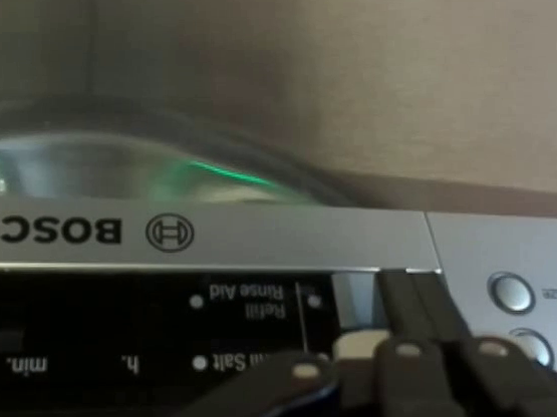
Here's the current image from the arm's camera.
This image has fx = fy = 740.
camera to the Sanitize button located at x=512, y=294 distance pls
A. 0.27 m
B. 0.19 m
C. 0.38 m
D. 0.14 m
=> B
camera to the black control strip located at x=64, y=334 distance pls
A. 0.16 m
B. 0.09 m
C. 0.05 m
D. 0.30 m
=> A
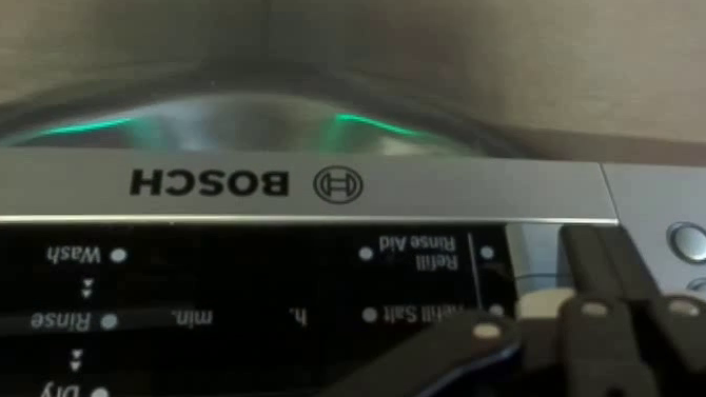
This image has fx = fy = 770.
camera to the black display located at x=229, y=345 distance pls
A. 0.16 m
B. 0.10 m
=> A
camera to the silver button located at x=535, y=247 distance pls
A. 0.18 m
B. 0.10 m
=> A
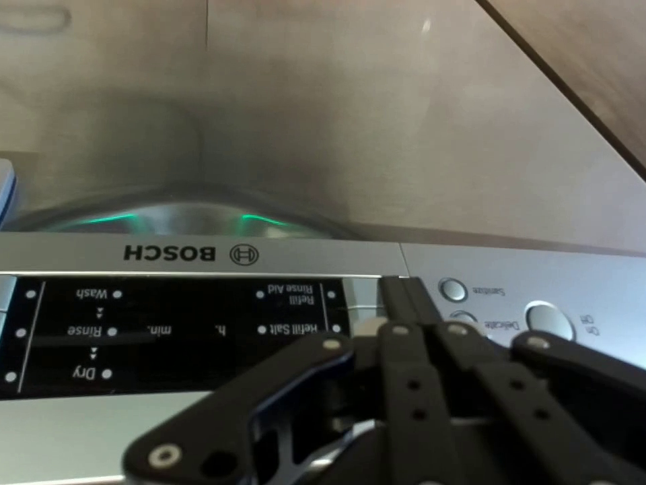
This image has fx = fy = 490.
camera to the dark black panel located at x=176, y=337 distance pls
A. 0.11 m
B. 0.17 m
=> B
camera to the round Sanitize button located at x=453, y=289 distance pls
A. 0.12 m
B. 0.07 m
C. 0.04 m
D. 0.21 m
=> D
